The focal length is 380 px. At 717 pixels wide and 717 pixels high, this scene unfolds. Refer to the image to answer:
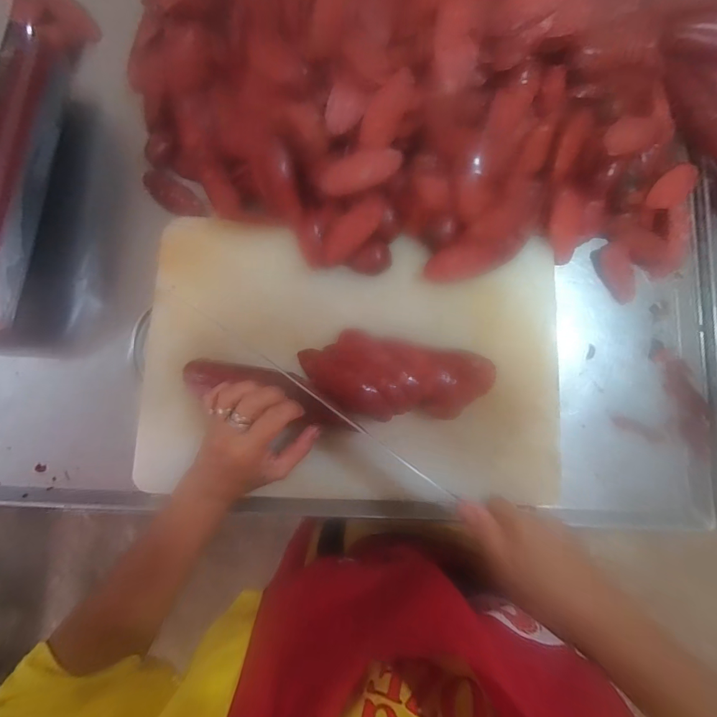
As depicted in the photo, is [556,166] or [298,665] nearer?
[298,665]

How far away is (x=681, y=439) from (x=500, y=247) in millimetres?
306

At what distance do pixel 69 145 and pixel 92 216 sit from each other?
0.082m

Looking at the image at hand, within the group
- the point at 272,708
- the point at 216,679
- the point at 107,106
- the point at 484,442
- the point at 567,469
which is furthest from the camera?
the point at 107,106

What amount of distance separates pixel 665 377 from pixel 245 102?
1.860 feet

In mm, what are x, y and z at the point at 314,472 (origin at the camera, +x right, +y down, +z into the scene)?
(-46, 119, 396)

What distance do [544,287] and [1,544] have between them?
1657mm

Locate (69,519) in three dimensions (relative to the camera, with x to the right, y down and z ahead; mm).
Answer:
(-900, 501, 1188)

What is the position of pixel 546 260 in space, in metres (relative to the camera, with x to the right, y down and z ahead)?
(0.212, -0.110, 0.426)

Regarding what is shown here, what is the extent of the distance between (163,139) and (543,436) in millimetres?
551

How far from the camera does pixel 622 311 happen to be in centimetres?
45.1

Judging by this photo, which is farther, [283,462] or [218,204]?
[218,204]

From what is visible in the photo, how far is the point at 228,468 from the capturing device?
32.2 centimetres

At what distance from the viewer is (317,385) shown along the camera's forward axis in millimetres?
386

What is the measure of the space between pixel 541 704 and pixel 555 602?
0.095 metres

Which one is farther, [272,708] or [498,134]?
[498,134]

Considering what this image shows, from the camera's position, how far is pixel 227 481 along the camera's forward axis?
32.8 cm

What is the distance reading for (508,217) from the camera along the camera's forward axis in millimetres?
408

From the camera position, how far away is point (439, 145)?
1.235 ft

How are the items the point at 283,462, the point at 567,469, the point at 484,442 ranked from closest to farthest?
the point at 283,462 → the point at 484,442 → the point at 567,469

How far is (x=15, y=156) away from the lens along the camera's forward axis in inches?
15.45

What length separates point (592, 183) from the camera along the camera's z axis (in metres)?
0.411

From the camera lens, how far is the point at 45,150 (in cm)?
42.6
